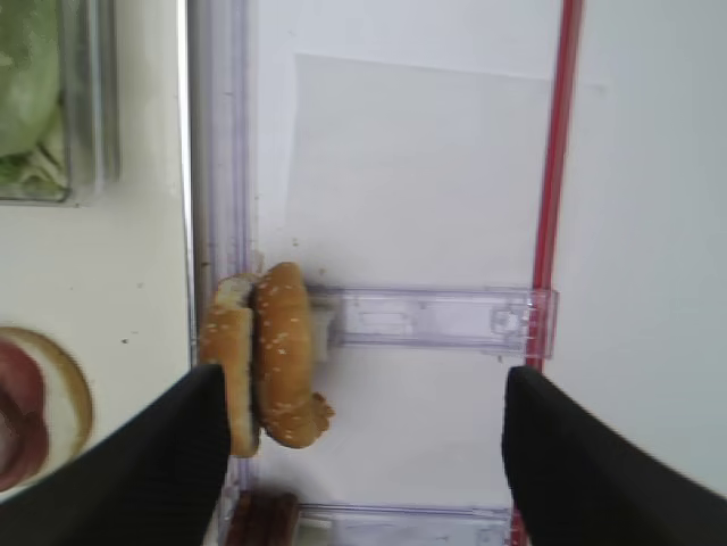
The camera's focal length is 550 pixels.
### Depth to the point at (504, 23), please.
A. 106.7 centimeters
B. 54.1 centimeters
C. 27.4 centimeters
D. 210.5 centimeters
C.

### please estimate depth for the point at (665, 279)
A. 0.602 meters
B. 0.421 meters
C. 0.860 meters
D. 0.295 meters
D.

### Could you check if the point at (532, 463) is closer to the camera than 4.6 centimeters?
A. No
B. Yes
A.

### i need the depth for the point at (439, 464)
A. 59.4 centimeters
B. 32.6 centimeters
B.

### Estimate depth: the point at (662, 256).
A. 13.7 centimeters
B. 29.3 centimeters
B.

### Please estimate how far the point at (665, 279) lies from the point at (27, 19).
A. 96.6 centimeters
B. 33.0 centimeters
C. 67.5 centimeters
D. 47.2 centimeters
B.

